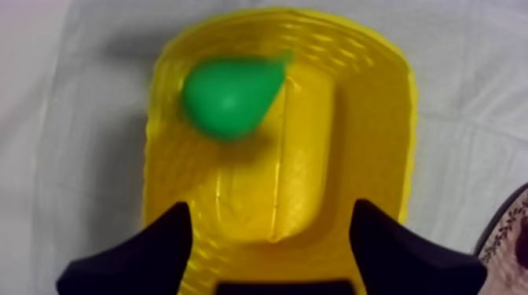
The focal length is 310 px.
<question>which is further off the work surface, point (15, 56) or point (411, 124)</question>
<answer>Point (411, 124)</answer>
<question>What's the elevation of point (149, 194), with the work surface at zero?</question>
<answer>About 11.2 cm</answer>
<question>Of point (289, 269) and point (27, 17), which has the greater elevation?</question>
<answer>Point (27, 17)</answer>
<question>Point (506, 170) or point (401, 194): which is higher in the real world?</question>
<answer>Point (401, 194)</answer>
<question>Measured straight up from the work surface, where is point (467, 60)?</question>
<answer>About 0.0 cm</answer>
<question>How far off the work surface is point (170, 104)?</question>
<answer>About 9.7 cm</answer>
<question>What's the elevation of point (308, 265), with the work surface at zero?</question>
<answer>About 2.8 cm</answer>
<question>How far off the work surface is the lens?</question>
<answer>About 31.7 cm</answer>
